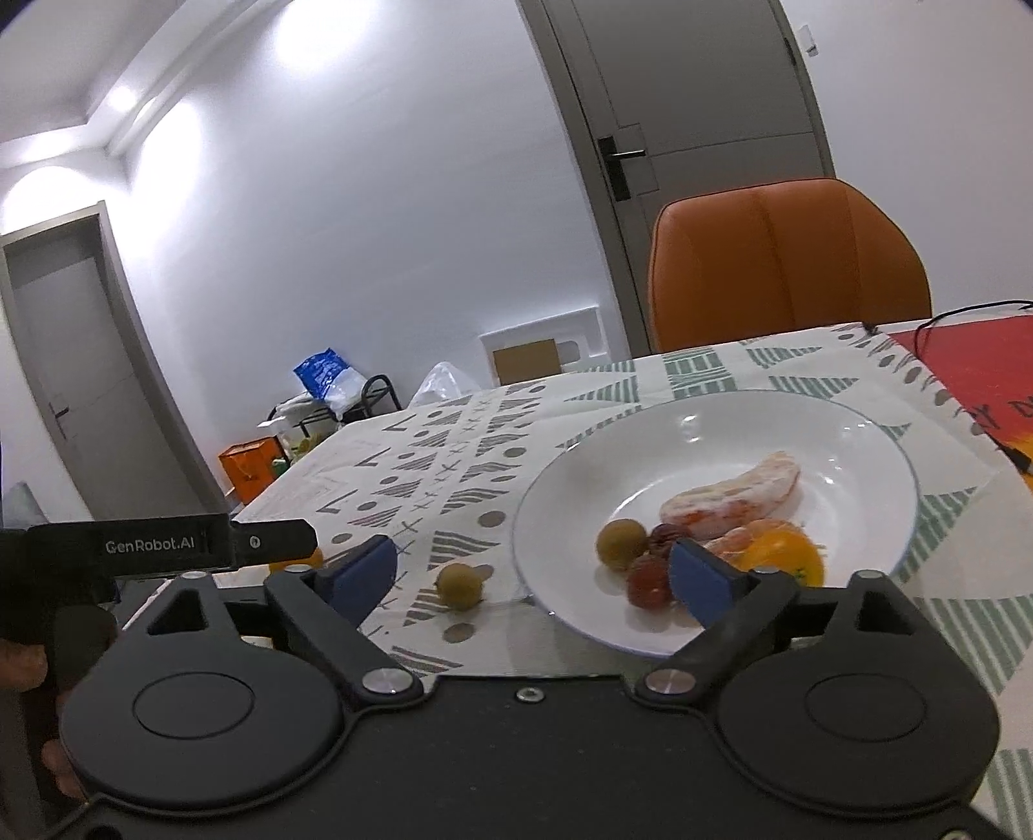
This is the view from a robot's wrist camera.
### Seen by the camera, which item is not farther left, the yellow fruit at (460, 587) or the red fruit at (647, 581)?
the red fruit

### For the yellow fruit at (460, 587) to have a larger x coordinate than the red fruit at (647, 581), which way must the x-axis increase across the image: left or right?
left

### To slide the white plate at (855, 497) away from the centre of the photo, which side of it should I push, left or right?
left

